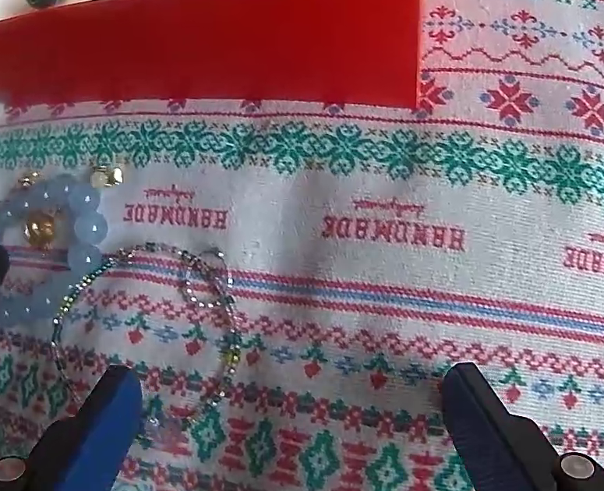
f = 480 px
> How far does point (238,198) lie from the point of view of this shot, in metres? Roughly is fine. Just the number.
0.15
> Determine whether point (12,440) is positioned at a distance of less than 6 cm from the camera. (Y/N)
N
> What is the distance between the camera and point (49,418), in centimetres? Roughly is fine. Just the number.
14
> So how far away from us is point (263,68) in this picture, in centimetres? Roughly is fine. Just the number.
14
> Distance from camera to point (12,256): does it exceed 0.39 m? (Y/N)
N
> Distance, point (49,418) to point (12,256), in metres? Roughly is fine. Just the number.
0.07
